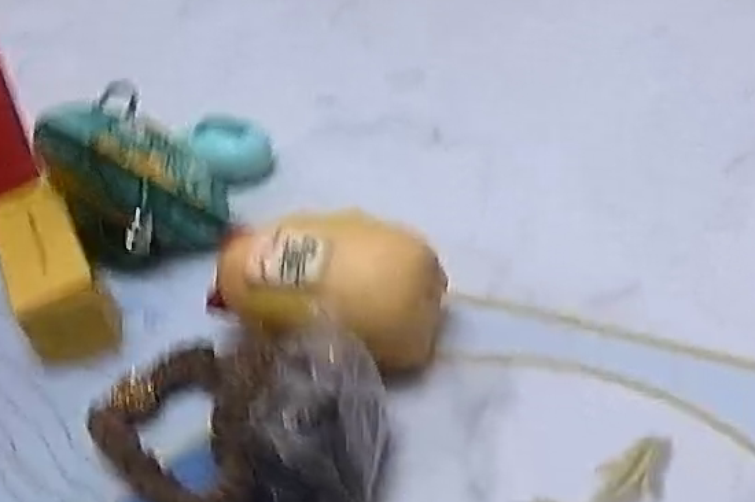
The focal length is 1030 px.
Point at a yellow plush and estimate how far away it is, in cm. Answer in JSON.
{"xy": [337, 283], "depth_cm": 31.1}
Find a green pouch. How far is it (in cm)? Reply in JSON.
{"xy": [131, 173], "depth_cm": 36.3}
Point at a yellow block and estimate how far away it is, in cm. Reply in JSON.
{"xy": [51, 269], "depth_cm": 35.0}
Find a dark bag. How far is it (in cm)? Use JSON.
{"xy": [316, 427], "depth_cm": 28.7}
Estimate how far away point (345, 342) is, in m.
0.30
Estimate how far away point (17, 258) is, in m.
0.36
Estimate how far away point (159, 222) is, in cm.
37.5
